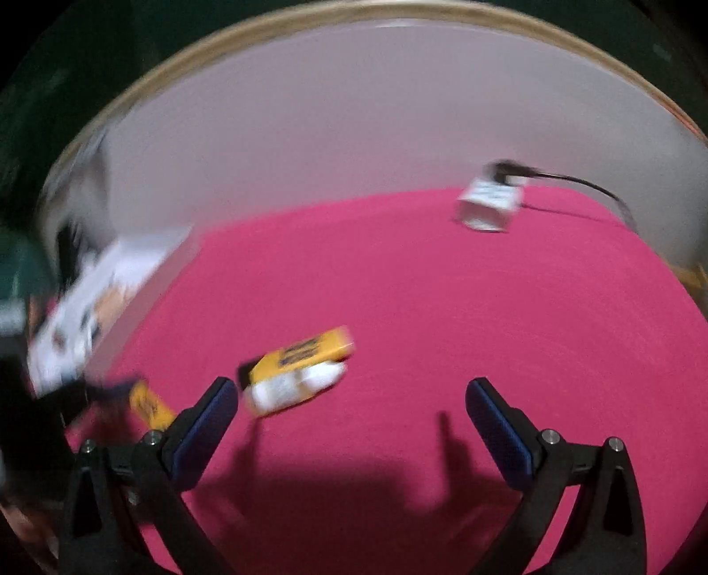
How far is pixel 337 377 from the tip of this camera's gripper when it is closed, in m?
0.026

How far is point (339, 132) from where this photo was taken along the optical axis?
0.297 metres

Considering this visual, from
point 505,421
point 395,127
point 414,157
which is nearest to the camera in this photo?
point 505,421

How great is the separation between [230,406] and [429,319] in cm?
13.9

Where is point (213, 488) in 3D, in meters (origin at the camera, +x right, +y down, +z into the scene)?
(-0.080, 0.111, 0.116)

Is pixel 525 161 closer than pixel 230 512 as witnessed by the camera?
No

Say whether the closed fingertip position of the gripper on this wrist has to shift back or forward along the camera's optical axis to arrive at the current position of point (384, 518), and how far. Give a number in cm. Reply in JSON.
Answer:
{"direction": "back", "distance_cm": 3.1}

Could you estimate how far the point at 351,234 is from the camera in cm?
28.7

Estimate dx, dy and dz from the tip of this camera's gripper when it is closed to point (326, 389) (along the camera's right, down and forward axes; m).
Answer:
(-0.016, 0.018, 0.030)

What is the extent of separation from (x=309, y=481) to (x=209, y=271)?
25.7cm

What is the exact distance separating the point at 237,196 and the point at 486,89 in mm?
379

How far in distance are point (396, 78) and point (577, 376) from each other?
0.350 m

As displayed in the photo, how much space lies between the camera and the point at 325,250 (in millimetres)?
271

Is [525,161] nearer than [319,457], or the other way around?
[319,457]

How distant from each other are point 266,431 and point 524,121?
449mm

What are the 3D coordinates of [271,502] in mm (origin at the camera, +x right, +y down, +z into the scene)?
(-42, 108, 110)

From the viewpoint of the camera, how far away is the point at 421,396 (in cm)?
14.4

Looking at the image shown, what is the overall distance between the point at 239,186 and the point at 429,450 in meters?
0.382

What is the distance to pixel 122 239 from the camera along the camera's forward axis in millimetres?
375

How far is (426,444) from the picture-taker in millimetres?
123

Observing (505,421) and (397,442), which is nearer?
(505,421)

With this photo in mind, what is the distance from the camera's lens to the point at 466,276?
20.8 cm

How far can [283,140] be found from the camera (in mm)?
302

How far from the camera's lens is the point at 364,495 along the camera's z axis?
0.357ft

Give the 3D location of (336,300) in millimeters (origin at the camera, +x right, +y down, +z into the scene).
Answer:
(-11, 1, 215)

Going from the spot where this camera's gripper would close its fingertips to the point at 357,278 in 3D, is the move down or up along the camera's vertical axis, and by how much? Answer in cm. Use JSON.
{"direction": "up", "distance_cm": 5.3}

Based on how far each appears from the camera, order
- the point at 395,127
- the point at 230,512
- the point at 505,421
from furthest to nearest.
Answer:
the point at 395,127
the point at 230,512
the point at 505,421
